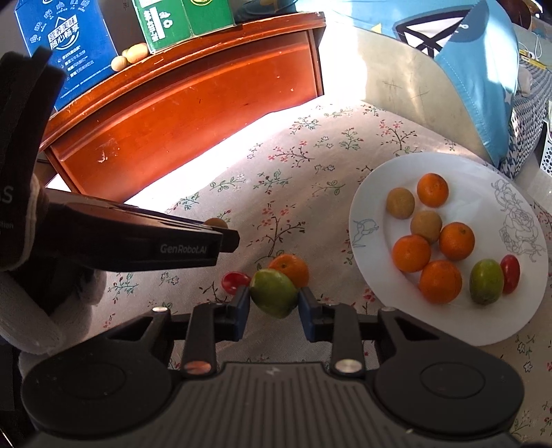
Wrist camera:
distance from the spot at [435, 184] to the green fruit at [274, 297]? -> The estimated distance from the green fruit at [274, 297] to the spot at [435, 184] is 6.8 in.
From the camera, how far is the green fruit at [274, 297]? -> Seen from the camera, the green fruit at [274, 297] lies at a depth of 5.1 in.
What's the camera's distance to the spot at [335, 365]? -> From the lens, the spot at [335, 365] is about 2.3 in away.
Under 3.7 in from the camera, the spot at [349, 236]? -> No
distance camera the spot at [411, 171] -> The depth of the spot at [411, 171] is 9.1 in.
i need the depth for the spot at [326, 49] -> The spot at [326, 49] sits 14.0 in from the camera.
